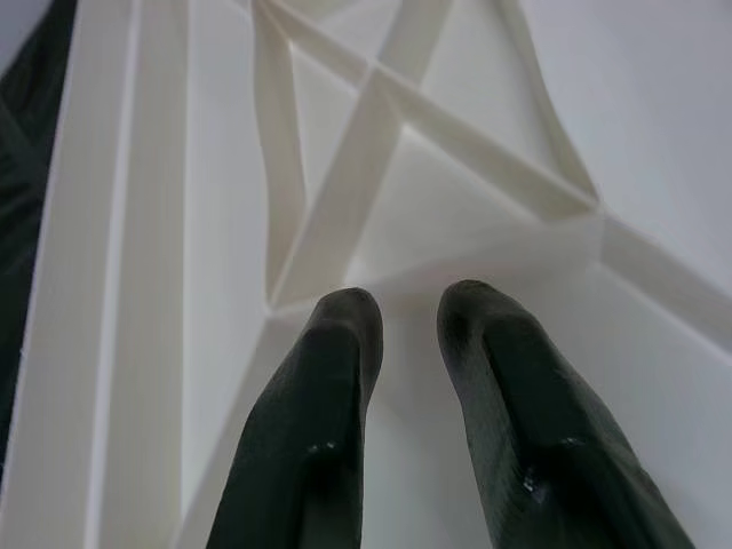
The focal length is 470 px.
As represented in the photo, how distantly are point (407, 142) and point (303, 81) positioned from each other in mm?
55

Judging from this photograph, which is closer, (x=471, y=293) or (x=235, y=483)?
(x=235, y=483)

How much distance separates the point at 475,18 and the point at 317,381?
0.147 m

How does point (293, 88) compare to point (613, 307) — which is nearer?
point (613, 307)

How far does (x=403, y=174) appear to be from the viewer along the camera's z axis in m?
0.151

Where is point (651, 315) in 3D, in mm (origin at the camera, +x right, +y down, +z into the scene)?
(67, 10, 110)

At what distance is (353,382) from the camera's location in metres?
0.065

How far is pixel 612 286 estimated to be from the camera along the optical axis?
0.115 metres

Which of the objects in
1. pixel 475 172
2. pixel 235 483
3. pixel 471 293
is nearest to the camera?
pixel 235 483

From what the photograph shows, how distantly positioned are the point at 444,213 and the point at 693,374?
0.247 feet

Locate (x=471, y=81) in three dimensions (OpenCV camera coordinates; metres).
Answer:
(0.034, -0.063, 0.153)

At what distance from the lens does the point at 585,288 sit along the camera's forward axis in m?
0.116

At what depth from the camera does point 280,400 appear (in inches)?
2.50

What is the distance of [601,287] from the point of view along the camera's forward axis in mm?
115

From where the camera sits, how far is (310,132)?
0.559 ft

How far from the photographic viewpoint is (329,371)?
6.6 cm

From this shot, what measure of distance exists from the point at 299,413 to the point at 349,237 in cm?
9.1

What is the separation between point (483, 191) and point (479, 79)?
1.63 inches

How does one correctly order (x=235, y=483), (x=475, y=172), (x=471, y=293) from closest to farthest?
(x=235, y=483) → (x=471, y=293) → (x=475, y=172)

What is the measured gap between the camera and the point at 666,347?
4.20 inches

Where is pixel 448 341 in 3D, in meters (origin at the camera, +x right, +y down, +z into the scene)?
(0.016, 0.014, 0.094)

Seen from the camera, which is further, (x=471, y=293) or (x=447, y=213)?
(x=447, y=213)
